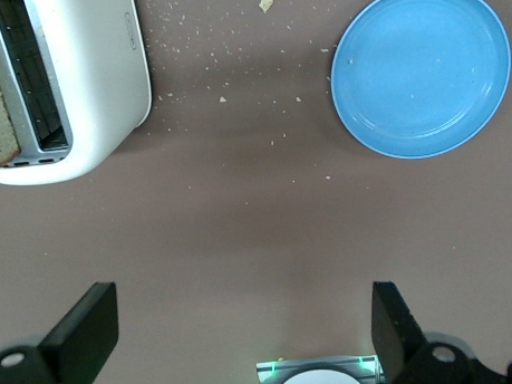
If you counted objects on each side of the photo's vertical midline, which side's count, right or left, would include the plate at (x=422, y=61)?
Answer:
right
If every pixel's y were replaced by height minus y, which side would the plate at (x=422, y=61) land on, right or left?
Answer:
right
